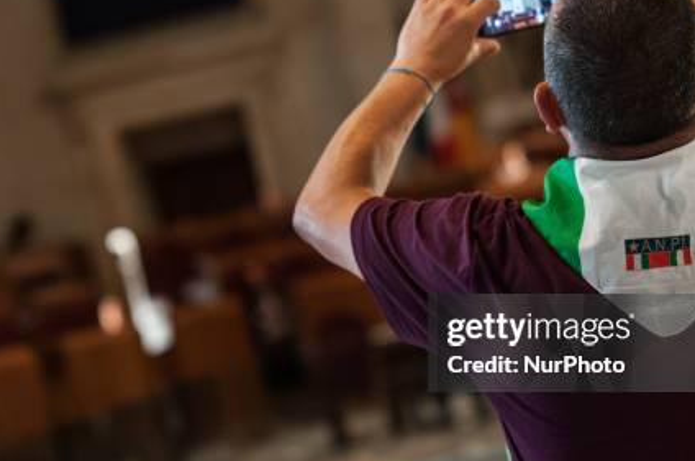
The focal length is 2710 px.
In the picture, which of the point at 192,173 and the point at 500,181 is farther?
the point at 192,173

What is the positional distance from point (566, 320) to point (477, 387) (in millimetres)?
104

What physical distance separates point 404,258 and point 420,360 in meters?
8.14

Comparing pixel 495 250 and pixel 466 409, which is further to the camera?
pixel 466 409

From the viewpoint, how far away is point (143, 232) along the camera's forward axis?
24.4 meters

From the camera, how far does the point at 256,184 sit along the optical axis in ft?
80.0

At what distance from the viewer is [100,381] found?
10403 mm

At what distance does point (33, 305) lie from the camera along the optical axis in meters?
11.5

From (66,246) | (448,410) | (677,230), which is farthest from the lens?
(66,246)

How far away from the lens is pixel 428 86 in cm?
192

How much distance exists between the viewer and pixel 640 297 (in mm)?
1596

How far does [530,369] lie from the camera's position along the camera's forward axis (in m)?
1.68

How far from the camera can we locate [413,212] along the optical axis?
172 centimetres

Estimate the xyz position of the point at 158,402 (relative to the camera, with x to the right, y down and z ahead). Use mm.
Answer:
(-746, 678, 10692)

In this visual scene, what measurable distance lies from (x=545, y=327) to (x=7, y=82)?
74.0 feet

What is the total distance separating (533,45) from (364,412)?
12.9 ft

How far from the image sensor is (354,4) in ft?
73.4

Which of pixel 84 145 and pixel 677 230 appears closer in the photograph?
pixel 677 230

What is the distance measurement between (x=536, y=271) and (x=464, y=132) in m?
16.8

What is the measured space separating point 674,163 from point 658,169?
0.01 metres

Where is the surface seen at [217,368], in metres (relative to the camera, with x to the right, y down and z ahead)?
(-0.53, 0.56, 10.99)

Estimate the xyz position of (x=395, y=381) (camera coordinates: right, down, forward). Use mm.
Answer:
(174, 542, 9758)

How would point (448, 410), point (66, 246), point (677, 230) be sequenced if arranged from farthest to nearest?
point (66, 246) > point (448, 410) > point (677, 230)
